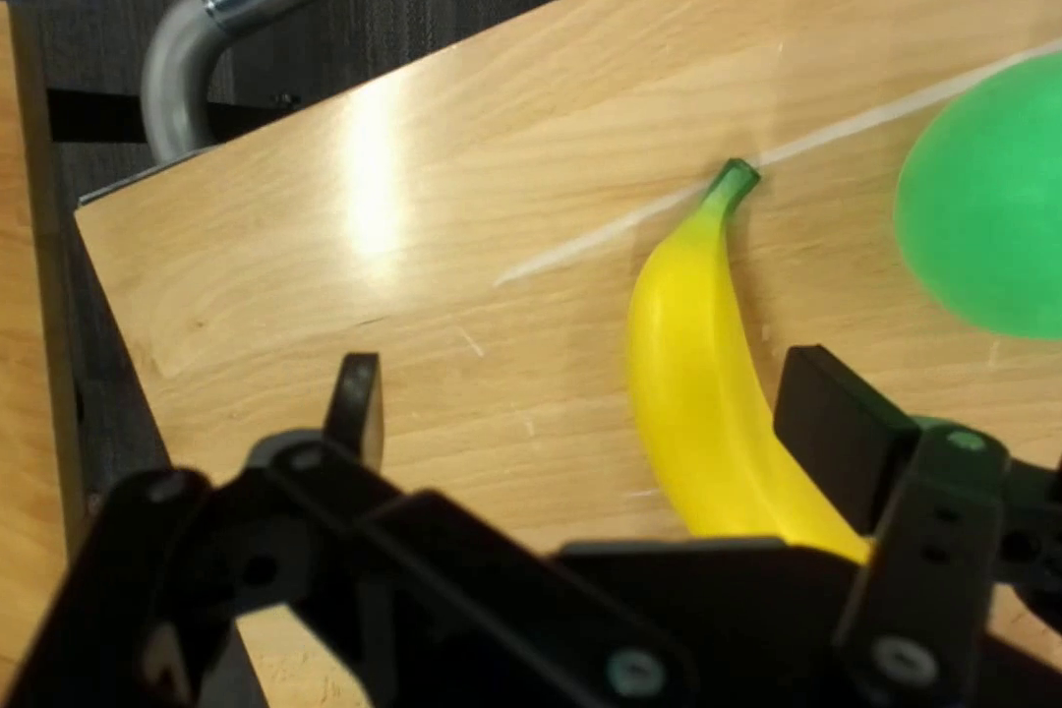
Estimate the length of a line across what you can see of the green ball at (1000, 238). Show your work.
Real size ≈ 5.4 cm
Opposite edges: (1000, 73), (1000, 332)
Size in the image = 332 - 73 = 259 px
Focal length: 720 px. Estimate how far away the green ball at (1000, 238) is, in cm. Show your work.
Depth = focal length × real size / size in the image = 720 × 5.4 / 259 = 15.0 cm
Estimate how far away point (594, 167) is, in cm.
22.3
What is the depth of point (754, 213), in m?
0.209
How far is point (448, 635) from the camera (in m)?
0.079
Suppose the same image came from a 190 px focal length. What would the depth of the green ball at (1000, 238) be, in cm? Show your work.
Depth = focal length × real size / size in the image = 190 × 5.4 / 259 = 4.0 cm
